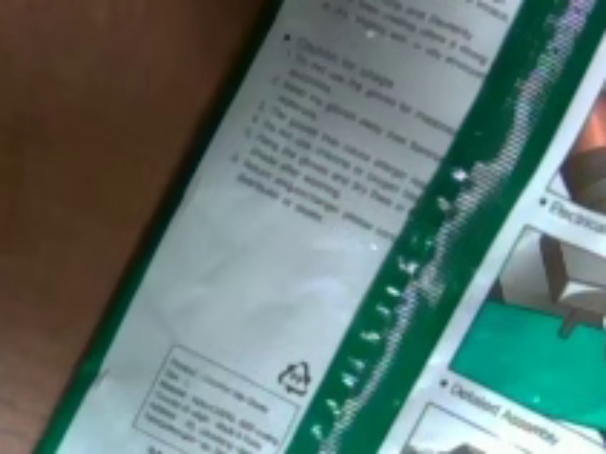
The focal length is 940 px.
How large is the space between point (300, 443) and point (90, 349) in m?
0.055

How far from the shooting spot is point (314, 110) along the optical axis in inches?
9.20

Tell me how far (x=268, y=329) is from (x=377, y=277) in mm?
28

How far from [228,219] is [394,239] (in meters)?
0.039

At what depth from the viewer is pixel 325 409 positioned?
226 millimetres

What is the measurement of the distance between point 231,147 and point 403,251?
4.7 cm

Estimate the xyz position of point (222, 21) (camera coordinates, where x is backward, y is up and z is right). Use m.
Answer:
(-0.242, 0.051, -0.021)

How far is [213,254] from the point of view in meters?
0.226

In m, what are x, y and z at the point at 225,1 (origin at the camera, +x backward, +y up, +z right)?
(-0.243, 0.057, -0.020)

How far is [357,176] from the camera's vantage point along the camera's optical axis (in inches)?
9.18

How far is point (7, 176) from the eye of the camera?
0.734 ft

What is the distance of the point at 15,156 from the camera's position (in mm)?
225

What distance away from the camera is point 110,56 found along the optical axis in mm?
233

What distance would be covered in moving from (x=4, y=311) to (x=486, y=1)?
0.448ft

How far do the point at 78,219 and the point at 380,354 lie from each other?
79 mm

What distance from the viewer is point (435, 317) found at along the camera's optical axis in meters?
0.233

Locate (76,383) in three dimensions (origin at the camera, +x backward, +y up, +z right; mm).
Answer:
(-217, -37, -54)

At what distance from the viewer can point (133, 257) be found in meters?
0.230

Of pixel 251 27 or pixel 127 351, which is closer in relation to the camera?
pixel 127 351
